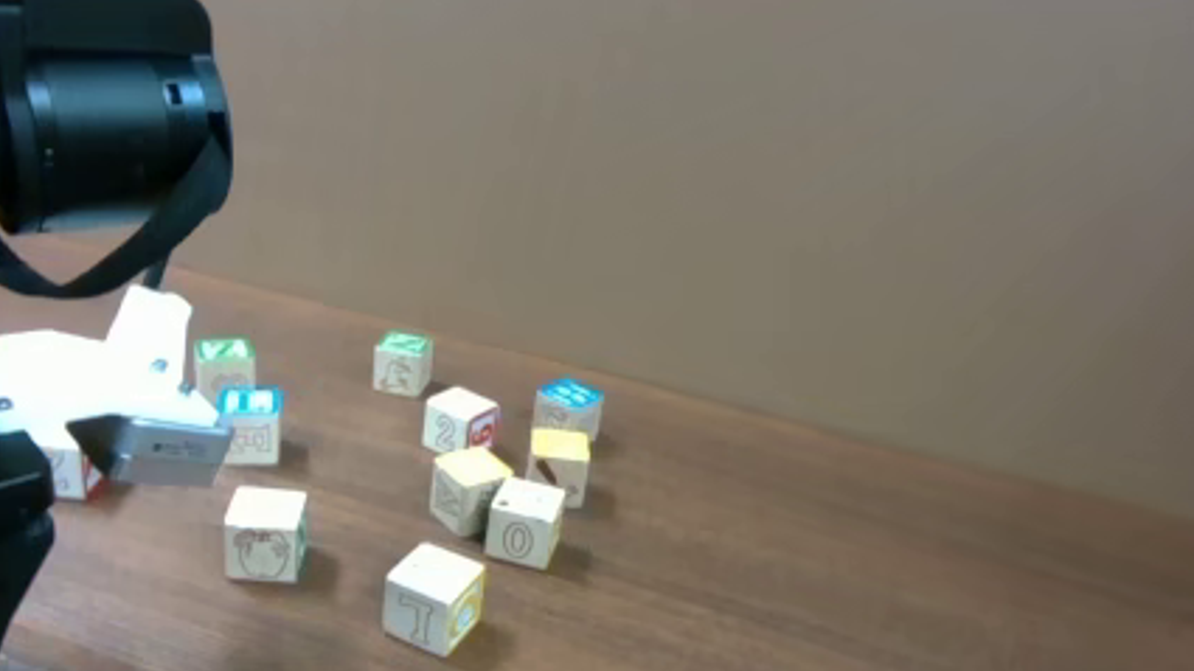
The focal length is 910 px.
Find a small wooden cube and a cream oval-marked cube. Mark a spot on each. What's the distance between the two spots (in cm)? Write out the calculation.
Small wooden cube: at (265, 517), depth ≈ 38.5 cm
Cream oval-marked cube: at (434, 605), depth ≈ 35.6 cm
Offset in the image plane ≈ 8.2 cm
Depth offset = 38.5 − 35.6 = 2.9 cm
Distance = √(offset in the image plane² + depth offset²) = √(8.2² + 2.9²) = 8.7 cm
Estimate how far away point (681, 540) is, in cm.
46.8
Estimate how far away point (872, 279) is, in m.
0.577
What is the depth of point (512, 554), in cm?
42.7
